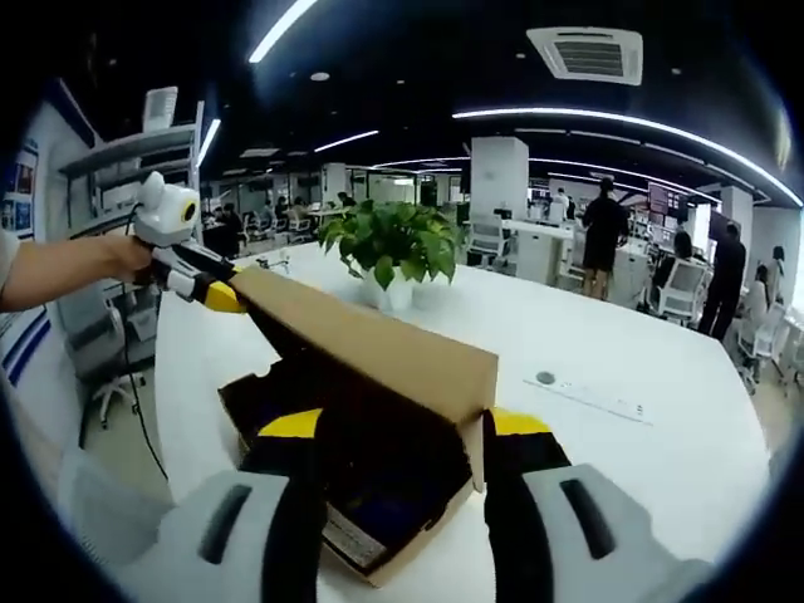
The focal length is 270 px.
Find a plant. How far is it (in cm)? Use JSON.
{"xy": [390, 235], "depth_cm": 61.4}
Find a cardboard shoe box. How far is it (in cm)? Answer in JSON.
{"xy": [386, 377], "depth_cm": 12.1}
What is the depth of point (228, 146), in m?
4.034
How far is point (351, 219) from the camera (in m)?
0.639
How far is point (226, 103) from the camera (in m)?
2.403
